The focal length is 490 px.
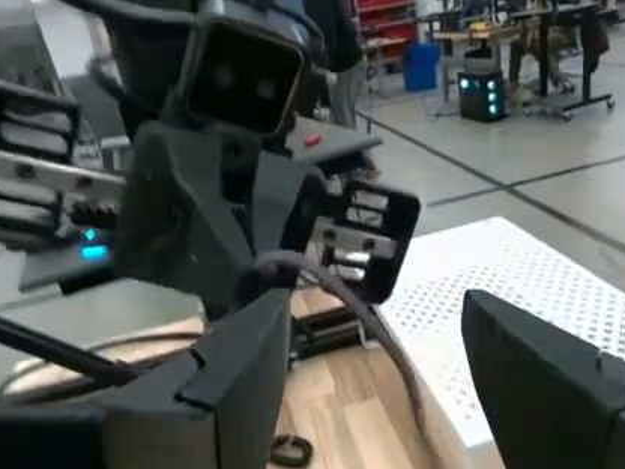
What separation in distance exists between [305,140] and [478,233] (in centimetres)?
65.2

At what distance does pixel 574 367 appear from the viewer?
0.067 m

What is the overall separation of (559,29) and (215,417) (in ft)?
17.168

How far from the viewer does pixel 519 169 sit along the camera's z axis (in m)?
3.457

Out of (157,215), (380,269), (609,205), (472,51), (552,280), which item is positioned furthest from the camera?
(472,51)

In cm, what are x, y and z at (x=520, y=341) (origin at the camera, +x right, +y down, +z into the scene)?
(3.4, 1.7, 7.8)

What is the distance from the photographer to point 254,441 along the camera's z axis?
0.259 feet

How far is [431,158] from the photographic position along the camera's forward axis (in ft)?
13.103

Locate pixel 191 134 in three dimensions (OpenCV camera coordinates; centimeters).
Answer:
(-4.4, -3.6, 17.9)

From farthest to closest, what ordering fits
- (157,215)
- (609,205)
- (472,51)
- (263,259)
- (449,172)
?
1. (472,51)
2. (449,172)
3. (609,205)
4. (157,215)
5. (263,259)

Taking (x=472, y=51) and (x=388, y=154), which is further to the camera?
(x=472, y=51)

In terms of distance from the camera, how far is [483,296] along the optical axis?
9.9cm

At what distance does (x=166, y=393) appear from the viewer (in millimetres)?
61

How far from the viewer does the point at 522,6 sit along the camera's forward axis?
4.409m

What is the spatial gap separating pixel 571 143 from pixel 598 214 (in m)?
1.314

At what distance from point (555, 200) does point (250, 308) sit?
10.549 feet

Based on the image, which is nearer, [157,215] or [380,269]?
[157,215]

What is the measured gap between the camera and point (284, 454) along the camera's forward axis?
525mm

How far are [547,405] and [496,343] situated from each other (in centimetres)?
1.7

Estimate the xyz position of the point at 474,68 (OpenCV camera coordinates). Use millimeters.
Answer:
(1590, -1634, 4698)

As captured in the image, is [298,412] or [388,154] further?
[388,154]

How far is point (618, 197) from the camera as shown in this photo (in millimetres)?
2825

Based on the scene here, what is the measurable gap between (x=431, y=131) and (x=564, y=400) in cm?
491.9
